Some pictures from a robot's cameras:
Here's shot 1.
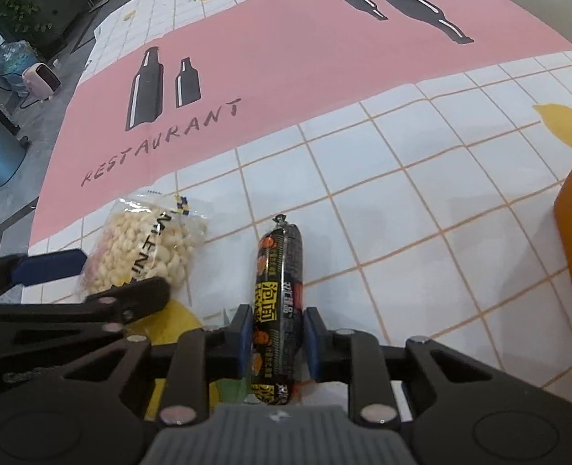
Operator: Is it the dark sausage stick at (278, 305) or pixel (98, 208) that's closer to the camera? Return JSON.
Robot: {"value": "dark sausage stick at (278, 305)"}
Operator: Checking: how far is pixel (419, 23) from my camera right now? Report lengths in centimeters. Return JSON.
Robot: {"value_cm": 27}
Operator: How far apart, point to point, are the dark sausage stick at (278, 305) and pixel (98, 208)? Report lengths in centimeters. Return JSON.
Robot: {"value_cm": 19}
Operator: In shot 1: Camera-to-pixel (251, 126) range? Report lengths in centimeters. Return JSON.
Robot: {"value_cm": 24}
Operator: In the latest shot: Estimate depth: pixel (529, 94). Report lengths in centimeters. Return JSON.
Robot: {"value_cm": 20}
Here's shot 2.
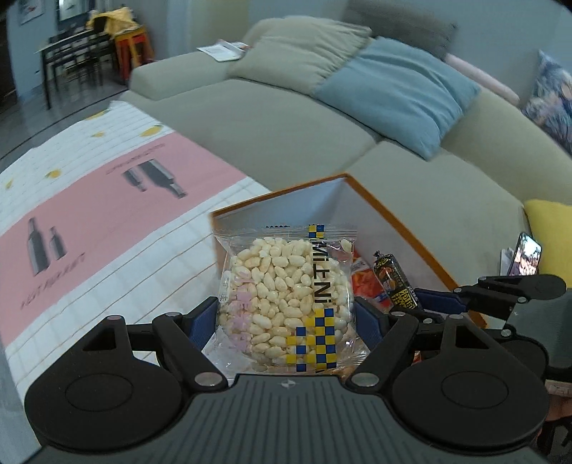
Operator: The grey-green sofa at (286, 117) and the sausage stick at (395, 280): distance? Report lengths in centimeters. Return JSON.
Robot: {"value_cm": 63}
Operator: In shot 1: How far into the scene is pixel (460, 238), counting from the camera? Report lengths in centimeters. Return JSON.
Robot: {"value_cm": 16}
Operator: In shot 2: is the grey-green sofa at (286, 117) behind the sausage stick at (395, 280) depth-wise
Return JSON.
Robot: {"value": true}
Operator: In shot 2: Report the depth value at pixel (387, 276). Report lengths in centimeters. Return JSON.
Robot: {"value_cm": 20}
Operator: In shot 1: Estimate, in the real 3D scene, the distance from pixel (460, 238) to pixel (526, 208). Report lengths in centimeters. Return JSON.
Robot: {"value_cm": 5}
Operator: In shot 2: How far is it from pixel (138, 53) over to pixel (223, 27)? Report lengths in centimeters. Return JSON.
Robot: {"value_cm": 90}
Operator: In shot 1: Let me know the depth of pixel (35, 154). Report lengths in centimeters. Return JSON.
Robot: {"value_cm": 121}
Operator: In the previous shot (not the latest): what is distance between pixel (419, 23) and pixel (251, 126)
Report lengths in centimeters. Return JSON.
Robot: {"value_cm": 20}
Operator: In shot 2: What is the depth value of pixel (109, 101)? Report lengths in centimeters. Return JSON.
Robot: {"value_cm": 183}
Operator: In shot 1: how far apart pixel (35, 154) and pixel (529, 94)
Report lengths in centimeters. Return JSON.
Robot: {"value_cm": 168}
